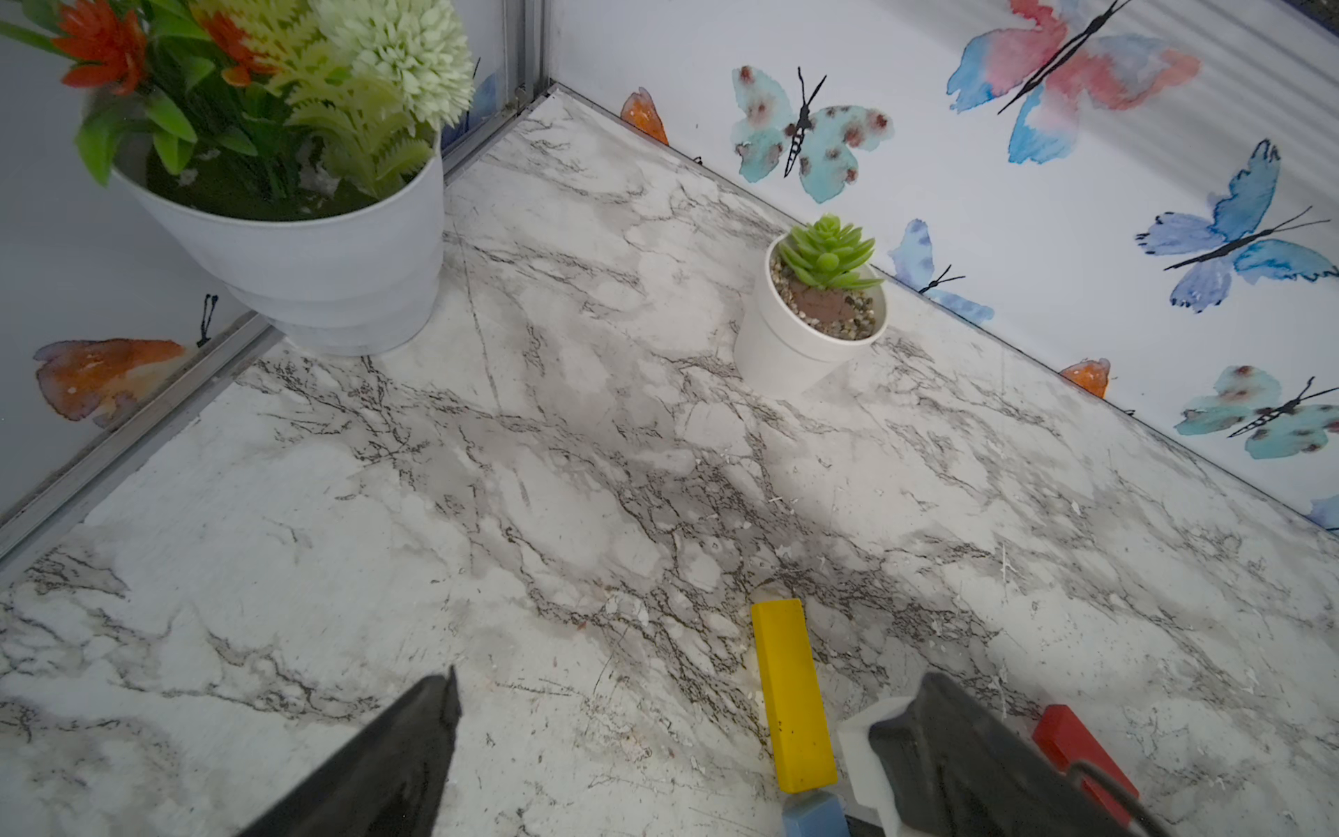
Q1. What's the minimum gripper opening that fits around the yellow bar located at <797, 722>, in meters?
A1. 0.033

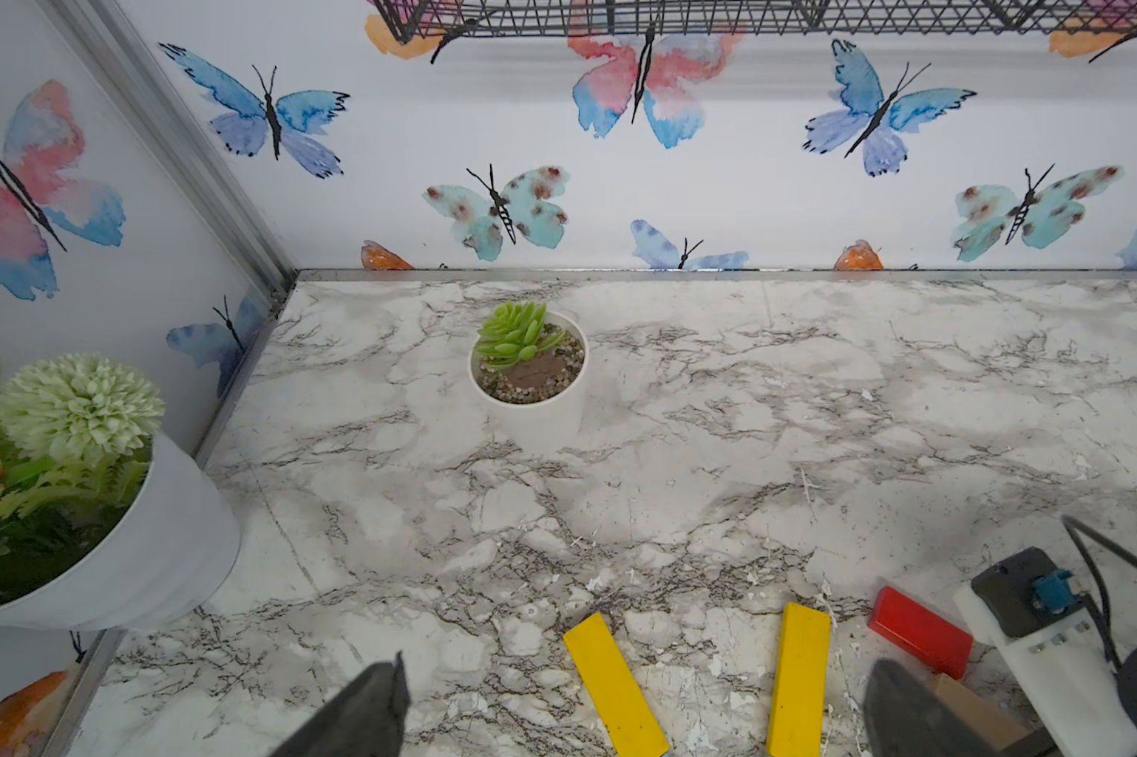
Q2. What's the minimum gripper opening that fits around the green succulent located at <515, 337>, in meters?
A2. 0.055

